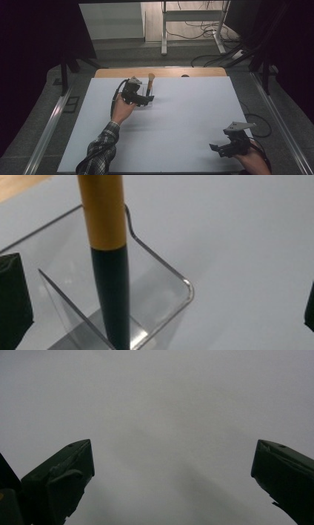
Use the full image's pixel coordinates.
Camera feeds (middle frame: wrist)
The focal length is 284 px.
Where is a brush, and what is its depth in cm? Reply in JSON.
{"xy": [110, 247], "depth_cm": 12.1}
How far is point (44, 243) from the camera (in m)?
0.120
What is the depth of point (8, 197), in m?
0.288
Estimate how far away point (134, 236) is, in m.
0.136
